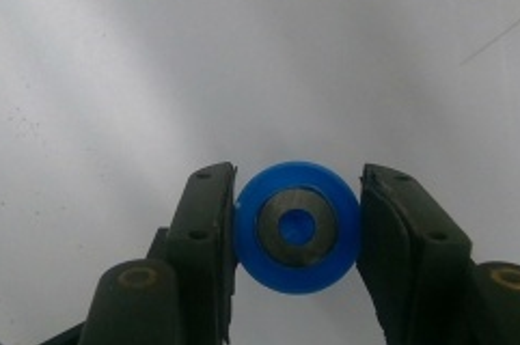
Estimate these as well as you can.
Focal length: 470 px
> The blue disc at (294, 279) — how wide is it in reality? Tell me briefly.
I'd put it at 2.4 centimeters.
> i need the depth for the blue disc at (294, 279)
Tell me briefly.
It's 8.8 centimeters away.
